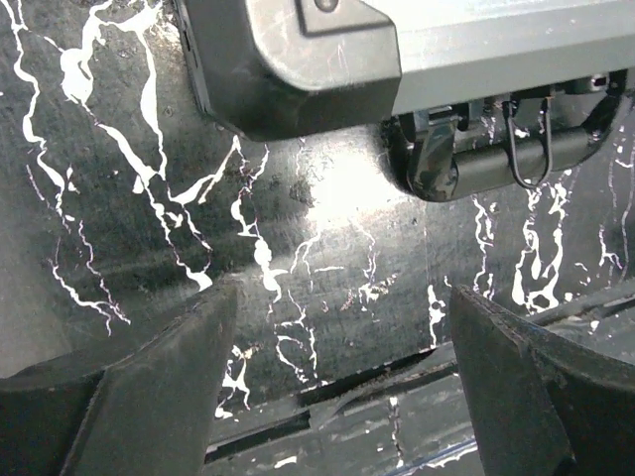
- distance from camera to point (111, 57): 18.3cm
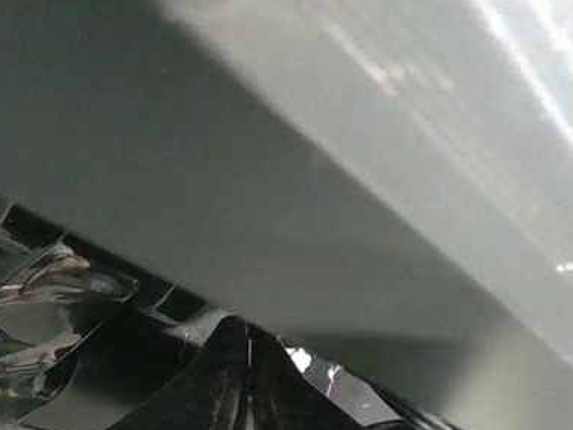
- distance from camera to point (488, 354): 6.6cm
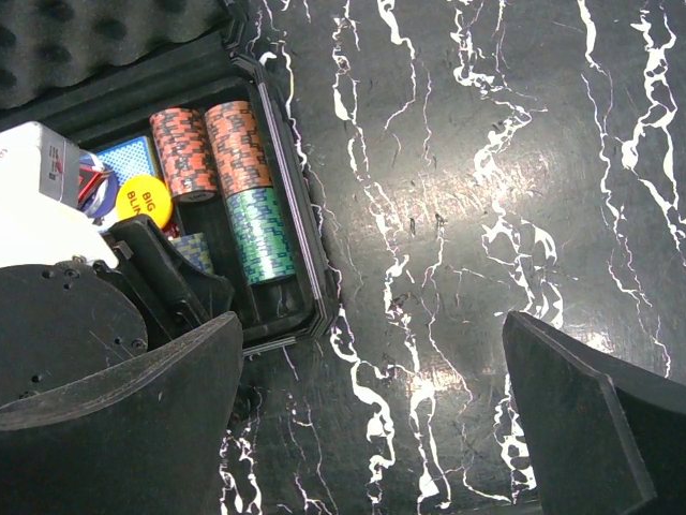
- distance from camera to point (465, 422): 35.8cm
